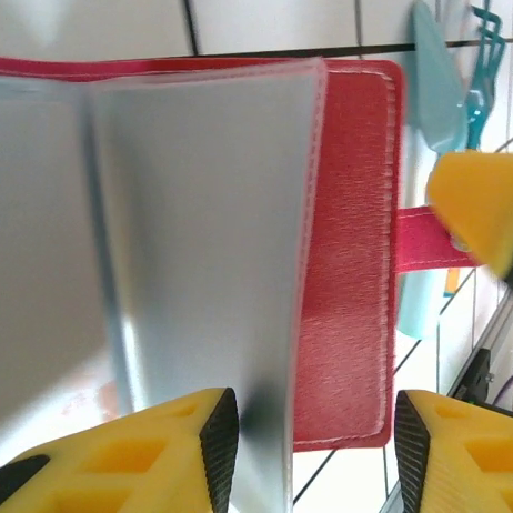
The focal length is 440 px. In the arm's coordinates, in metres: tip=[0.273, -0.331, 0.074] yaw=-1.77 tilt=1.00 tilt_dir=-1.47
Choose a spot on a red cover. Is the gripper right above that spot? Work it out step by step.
Red cover: pixel (345, 356)
Where the gripper would land: (265, 389)
Offset right in the image ≈ 0.025 m
Offset up in the image ≈ 0.000 m
Image right, in the arm's axes = (cos(yaw), sin(yaw)) = (cos(-1.77), sin(-1.77)) = (-0.198, -0.980)
Image up, in the arm's axes = (-sin(yaw), cos(yaw)) = (0.980, -0.198)
Move = offset right × image right + offset up × image up = 0.025 × (-0.198, -0.980) + 0.000 × (0.980, -0.198) = (-0.005, -0.025) m
Goal = tip + move = (0.273, -0.331) + (-0.005, -0.025) = (0.268, -0.356) m
Distance to move = √((-0.005)² + (-0.025)²) = 0.025 m
Lined up (within 0.02 m)? 0.025 ≥ 0.02, so no
